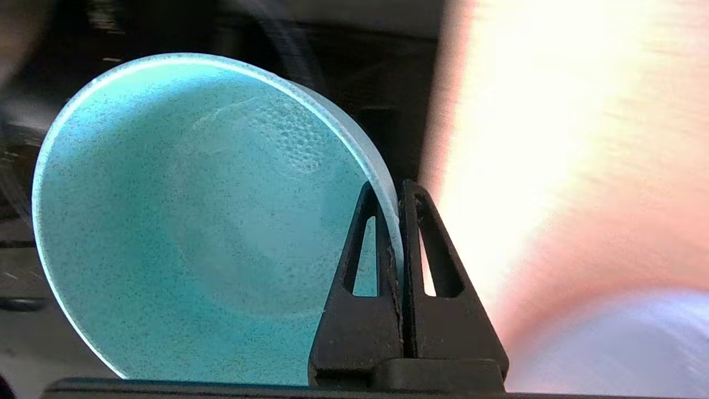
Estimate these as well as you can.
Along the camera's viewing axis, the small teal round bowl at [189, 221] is 0.189m out.
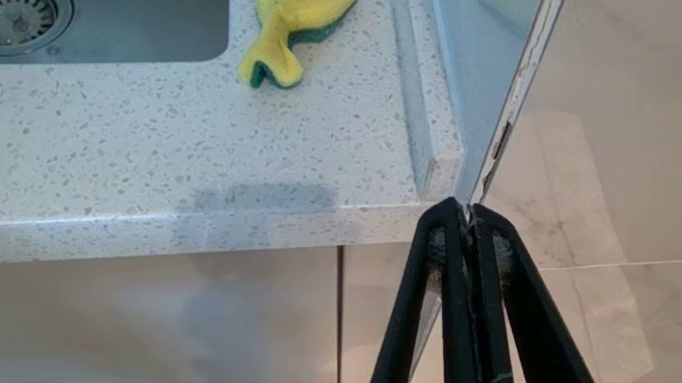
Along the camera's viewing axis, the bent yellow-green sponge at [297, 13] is 0.349m out.
